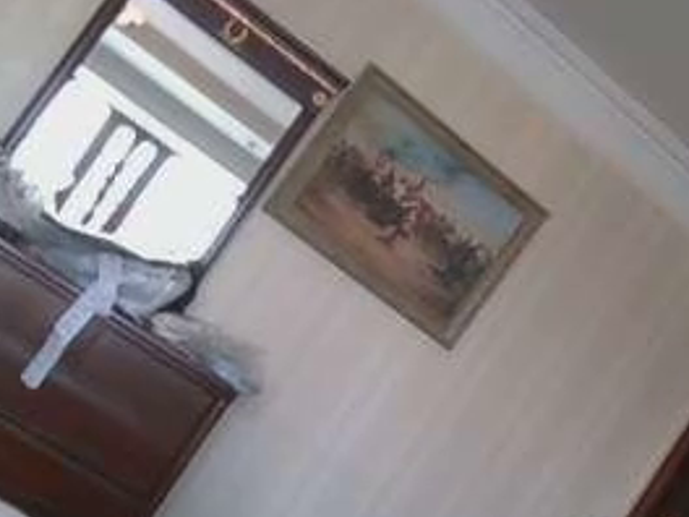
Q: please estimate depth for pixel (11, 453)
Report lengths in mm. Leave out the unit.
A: 2883
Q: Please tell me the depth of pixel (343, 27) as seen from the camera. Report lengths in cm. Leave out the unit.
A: 357.6
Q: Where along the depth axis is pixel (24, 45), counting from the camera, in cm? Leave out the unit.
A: 336.4
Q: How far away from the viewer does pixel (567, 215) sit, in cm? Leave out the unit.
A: 376.1
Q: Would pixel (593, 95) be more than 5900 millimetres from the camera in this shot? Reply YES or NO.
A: NO
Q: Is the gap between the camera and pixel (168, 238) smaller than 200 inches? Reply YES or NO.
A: YES
